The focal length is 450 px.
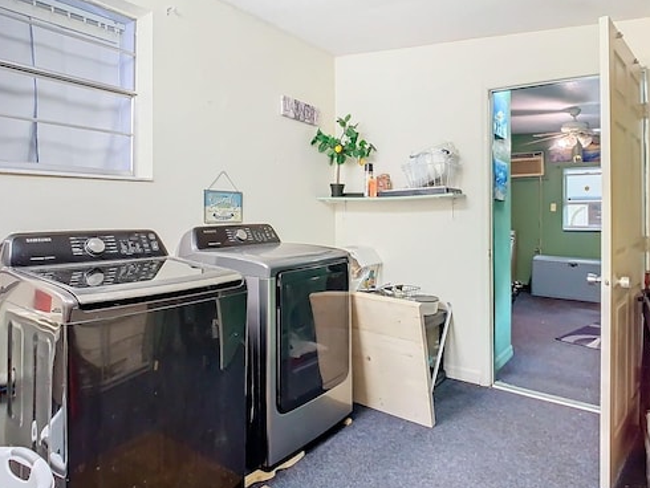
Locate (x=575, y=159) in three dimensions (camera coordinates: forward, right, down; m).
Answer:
(6.04, 3.47, -1.17)

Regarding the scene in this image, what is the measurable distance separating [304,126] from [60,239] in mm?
1897

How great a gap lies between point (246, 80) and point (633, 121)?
7.27 ft

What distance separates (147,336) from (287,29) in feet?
7.54

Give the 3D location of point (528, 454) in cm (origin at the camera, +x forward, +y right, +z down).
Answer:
(228, 102, 105)

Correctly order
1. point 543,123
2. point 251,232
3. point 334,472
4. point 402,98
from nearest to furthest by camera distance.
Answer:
point 334,472 < point 251,232 < point 402,98 < point 543,123

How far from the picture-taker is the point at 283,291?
2.14 meters

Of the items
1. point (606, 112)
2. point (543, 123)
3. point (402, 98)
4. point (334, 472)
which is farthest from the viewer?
point (543, 123)

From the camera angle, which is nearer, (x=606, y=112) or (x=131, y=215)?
(x=606, y=112)

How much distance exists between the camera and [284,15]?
275 cm

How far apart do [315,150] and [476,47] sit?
1.36 meters

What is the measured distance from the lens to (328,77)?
3512mm

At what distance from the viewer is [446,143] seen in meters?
3.14

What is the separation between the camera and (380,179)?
341 cm

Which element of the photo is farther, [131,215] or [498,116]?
[498,116]

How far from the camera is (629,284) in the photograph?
201 centimetres

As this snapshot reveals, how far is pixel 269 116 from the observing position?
3000mm

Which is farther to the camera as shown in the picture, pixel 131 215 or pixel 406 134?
pixel 406 134

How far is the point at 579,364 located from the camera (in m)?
3.49

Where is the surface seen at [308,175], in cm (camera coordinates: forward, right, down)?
(336, -12, -51)

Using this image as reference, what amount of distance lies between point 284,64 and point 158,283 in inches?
80.0

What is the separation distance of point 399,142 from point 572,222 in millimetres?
4148

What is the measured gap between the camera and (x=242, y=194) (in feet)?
9.30
